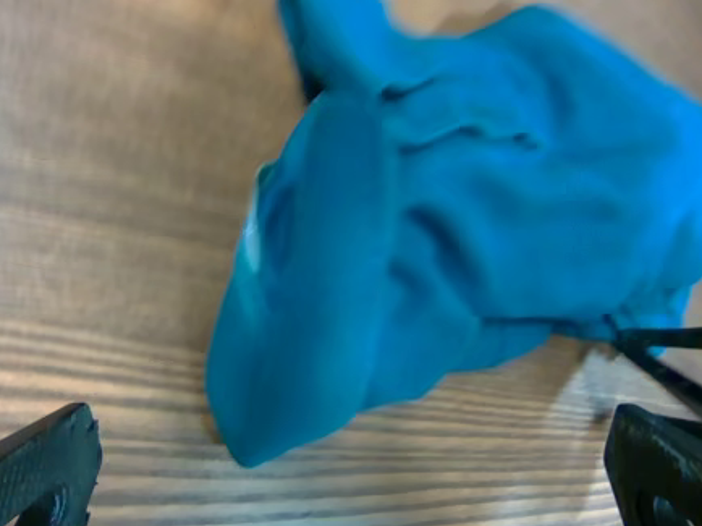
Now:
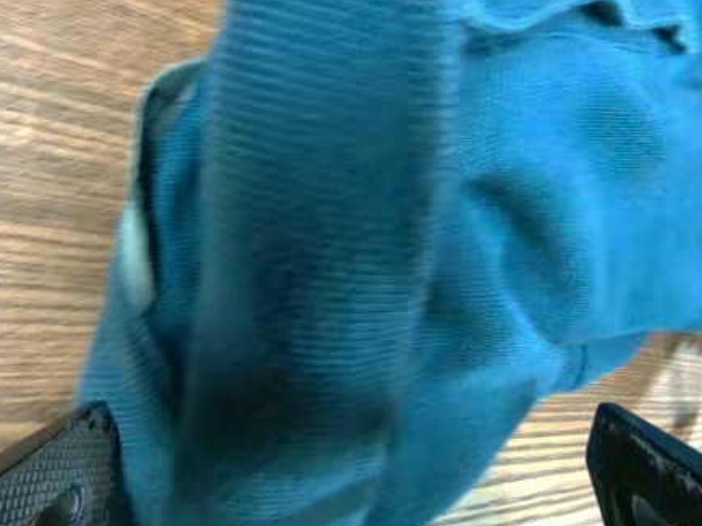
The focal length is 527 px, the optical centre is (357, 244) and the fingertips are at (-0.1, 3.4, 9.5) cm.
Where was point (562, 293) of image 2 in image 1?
[473, 282]
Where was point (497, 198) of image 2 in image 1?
[425, 222]
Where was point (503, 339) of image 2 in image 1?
[439, 304]
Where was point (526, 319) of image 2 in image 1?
[452, 295]
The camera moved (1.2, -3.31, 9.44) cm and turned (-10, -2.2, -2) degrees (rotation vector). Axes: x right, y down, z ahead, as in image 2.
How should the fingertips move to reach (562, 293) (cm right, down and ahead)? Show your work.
Same point in image 1: (473, 282)
Lens distortion: small
Corrected for the turn = (473, 282) rotated by (10, 2.2, 2) degrees = (495, 194)
Disparity in y = 194 - 293 = -99 px
Pixels from centre = 194 - 244 = -50 px
Depth = (focal length · move down - pixels from centre · move ahead) / disparity = (527 · (-3.31) - (-50) · 9.44) / (-99) = (-1744.37 - (-472)) / (-99) = -1272.37 / (-99) = 12.9 cm
Right of the camera = (x - centre x) · depth / focal length = (562 - 357) · 12.9 / 527 = 5.0 cm
Down from the camera = (y - centre y) · depth / focal length = (293 - 244) · 12.9 / 527 = 1.2 cm
Offset = (right, down, depth) - fingertips = (5.0, 1.2, 12.9) - (-0.1, 3.4, 9.5) = (5.1, -2.2, 3.4) cm
Between the fingers? no
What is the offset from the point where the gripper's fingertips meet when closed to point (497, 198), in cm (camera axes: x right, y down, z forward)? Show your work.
Same point in image 1: (425, 222)
Lens distortion: small
Corrected for the turn = (425, 222) rotated by (10, 2.2, 2) degrees = (450, 131)
Disparity in y = 131 - 198 = -67 px
Pixels from centre = 131 - 244 = -113 px
Depth = (focal length · move down - pixels from centre · move ahead) / disparity = (527 · (-3.31) - (-113) · 9.44) / (-67) = (-1744.37 - (-1066.72)) / (-67) = -677.65 / (-67) = 10.1 cm
Right of the camera = (x - centre x) · depth / focal length = (497 - 357) · 10.1 / 527 = 2.7 cm
Down from the camera = (y - centre y) · depth / focal length = (198 - 244) · 10.1 / 527 = -0.9 cm
Offset = (right, down, depth) - fingertips = (2.7, -0.9, 10.1) - (-0.1, 3.4, 9.5) = (2.8, -4.3, 0.6) cm
Between the fingers? no
